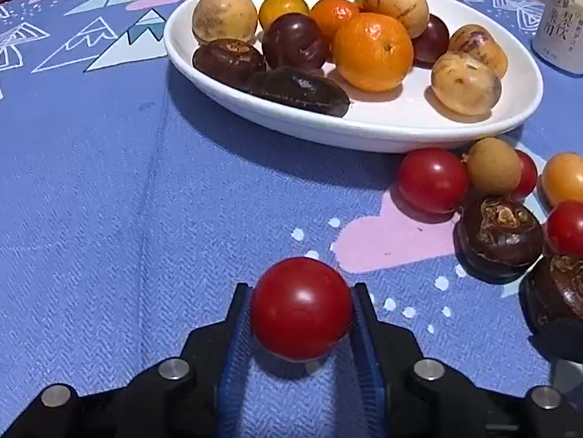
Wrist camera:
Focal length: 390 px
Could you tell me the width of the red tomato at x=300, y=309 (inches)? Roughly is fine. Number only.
1

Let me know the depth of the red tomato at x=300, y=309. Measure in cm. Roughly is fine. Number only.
10

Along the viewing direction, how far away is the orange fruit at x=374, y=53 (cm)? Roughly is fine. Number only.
20

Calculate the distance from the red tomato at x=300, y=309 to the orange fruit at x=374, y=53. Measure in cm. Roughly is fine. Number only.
15

